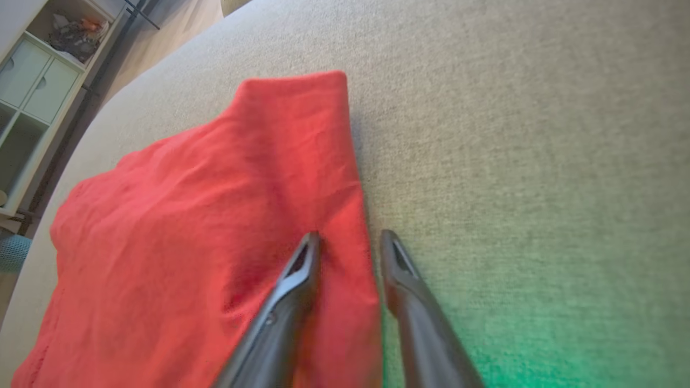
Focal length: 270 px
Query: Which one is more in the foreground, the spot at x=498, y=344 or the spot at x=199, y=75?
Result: spot at x=498, y=344
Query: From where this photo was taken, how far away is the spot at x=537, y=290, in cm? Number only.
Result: 7.2
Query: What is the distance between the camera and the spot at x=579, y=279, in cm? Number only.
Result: 6.8
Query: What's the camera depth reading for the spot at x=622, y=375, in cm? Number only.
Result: 6.0
